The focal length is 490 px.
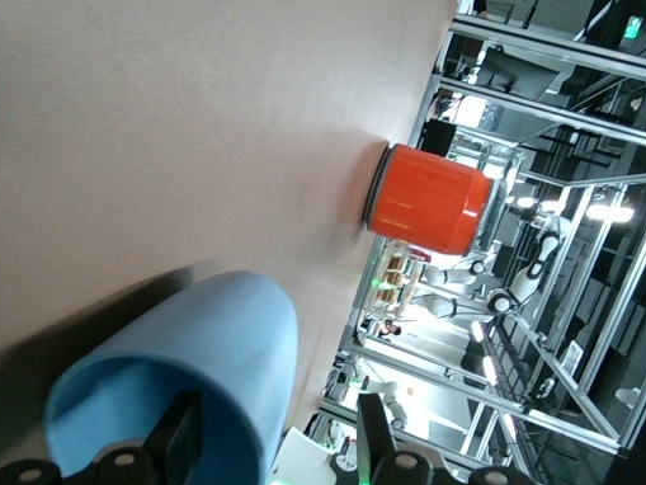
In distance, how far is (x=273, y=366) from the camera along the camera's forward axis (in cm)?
18.3

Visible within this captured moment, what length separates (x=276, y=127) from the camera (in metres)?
0.299

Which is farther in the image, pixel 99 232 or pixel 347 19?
pixel 347 19

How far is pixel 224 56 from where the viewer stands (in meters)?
0.205

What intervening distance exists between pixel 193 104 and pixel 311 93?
0.549 ft

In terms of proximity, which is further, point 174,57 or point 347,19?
point 347,19

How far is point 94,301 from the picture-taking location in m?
0.171

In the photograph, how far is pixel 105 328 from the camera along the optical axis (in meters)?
0.184

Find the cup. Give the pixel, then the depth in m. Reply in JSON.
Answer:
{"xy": [217, 358], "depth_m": 0.156}

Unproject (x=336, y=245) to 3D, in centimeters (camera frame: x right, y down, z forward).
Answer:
(2.0, 0.5, 72.9)

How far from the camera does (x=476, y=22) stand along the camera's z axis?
1358mm

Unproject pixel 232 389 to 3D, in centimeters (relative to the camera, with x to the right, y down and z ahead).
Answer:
(-2.8, 4.5, 15.0)

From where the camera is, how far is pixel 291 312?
0.242 meters

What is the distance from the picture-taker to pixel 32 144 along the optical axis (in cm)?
12.3

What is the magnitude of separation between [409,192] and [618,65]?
2.529ft

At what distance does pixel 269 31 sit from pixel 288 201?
0.157m

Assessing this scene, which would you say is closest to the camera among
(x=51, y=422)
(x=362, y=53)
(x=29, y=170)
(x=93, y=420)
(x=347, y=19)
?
(x=29, y=170)

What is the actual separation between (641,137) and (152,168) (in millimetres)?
1925
